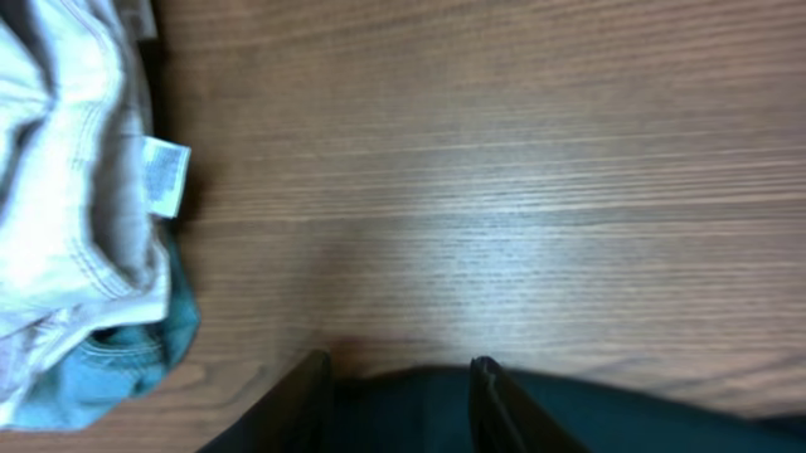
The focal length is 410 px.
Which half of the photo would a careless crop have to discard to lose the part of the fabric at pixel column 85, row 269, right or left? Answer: left
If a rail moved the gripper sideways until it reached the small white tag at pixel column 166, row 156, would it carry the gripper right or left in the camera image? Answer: left
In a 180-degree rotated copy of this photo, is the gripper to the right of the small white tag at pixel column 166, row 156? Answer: no
